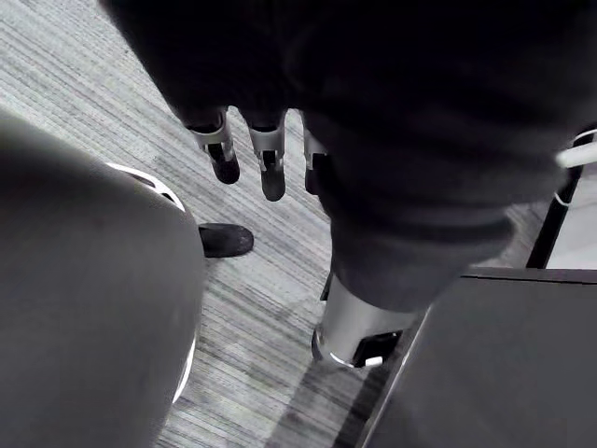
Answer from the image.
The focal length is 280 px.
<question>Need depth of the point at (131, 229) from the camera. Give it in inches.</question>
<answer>5.9 in</answer>
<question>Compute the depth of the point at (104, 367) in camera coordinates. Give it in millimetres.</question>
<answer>100 mm</answer>
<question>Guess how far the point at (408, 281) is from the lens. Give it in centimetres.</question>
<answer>7.7 cm</answer>
